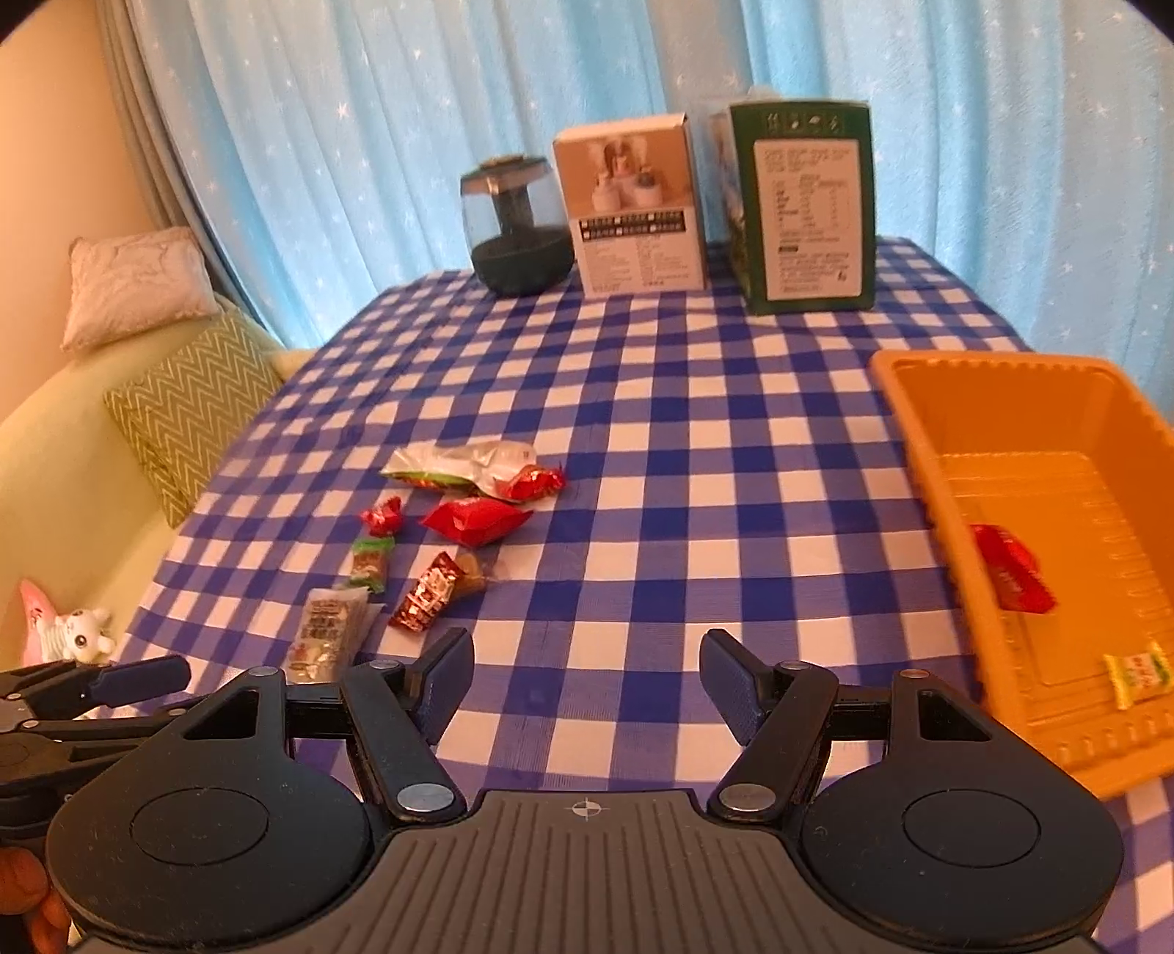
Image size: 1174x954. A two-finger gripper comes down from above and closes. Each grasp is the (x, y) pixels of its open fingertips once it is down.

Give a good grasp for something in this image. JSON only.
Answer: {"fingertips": [[425, 564], [467, 616]]}

